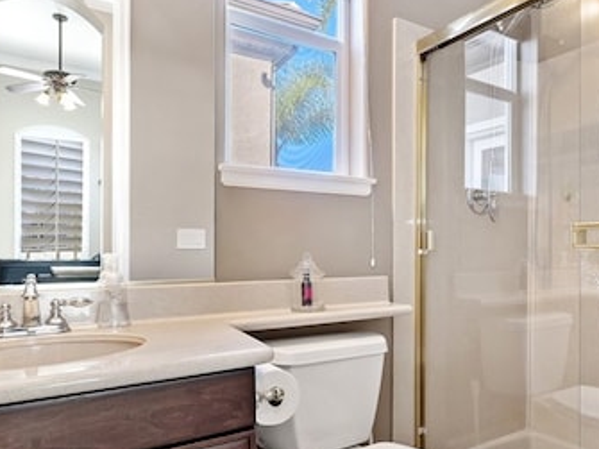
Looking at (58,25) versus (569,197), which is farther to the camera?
(569,197)

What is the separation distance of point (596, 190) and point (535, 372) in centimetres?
82

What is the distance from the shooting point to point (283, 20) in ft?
6.28

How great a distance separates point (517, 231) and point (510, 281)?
220 mm

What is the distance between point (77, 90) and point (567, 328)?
6.44 ft

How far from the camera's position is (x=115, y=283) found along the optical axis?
1.39 m

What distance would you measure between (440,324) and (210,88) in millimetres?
1256

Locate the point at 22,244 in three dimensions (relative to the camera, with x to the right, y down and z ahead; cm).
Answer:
(-72, 6, 138)

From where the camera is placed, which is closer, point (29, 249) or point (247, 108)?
point (29, 249)

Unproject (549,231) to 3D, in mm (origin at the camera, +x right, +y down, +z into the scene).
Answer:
(1064, 32, 1978)

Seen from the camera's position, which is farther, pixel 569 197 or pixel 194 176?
pixel 569 197

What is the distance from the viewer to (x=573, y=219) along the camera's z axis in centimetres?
192

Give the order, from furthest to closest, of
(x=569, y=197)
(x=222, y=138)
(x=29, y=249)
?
(x=569, y=197) > (x=222, y=138) > (x=29, y=249)

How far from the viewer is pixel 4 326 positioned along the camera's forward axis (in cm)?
124

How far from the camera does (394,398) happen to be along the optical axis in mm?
1870

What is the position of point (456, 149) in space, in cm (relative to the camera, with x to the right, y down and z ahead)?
(68, -31, 207)

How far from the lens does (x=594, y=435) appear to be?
1.77 metres

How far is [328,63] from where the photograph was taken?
1.98 meters

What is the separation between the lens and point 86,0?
152cm

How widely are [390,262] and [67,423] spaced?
52.4 inches

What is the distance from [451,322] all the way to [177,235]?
3.86 ft

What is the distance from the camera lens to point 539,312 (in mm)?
2000

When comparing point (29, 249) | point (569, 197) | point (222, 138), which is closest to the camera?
point (29, 249)
